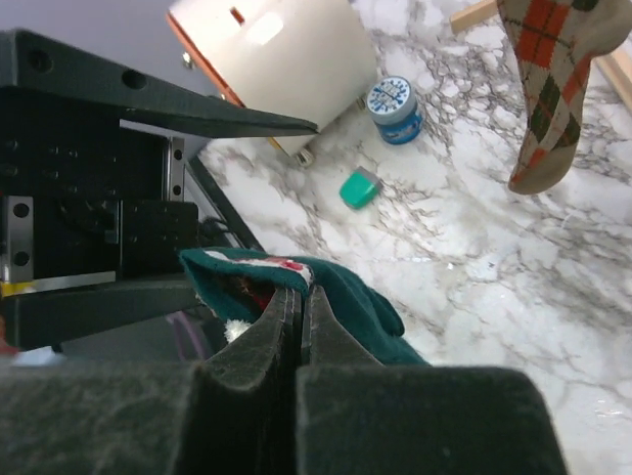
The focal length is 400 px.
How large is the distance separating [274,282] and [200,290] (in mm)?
32

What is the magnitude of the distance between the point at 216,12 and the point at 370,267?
0.354m

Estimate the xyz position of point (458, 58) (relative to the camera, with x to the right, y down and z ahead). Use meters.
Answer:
(0.210, -0.263, 0.587)

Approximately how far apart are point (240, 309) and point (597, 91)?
0.537m

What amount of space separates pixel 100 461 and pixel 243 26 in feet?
1.599

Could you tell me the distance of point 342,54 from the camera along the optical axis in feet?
1.591

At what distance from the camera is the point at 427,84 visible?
1.949ft

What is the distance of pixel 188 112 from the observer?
173 millimetres

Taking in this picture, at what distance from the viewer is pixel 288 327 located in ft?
0.330

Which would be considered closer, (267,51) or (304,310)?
(304,310)

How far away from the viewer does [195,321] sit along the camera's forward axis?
2.028 feet

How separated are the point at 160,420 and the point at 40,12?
0.700 meters

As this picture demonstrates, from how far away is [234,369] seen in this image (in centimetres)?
7.3

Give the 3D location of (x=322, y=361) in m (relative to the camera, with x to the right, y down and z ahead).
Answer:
(0.001, 0.024, 0.078)

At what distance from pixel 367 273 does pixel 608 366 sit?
27.4 centimetres

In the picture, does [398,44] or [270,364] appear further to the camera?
[398,44]

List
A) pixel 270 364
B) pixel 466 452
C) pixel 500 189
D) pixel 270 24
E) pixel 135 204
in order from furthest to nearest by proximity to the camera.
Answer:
pixel 500 189, pixel 270 24, pixel 135 204, pixel 270 364, pixel 466 452

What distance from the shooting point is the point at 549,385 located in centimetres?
39.9

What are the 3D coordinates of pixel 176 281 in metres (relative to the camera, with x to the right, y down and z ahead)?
(-0.063, 0.020, 0.182)

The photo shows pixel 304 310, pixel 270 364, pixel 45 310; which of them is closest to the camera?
pixel 270 364

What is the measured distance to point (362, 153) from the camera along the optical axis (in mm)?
601

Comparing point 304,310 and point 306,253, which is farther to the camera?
point 306,253

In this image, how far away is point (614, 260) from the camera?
413 millimetres
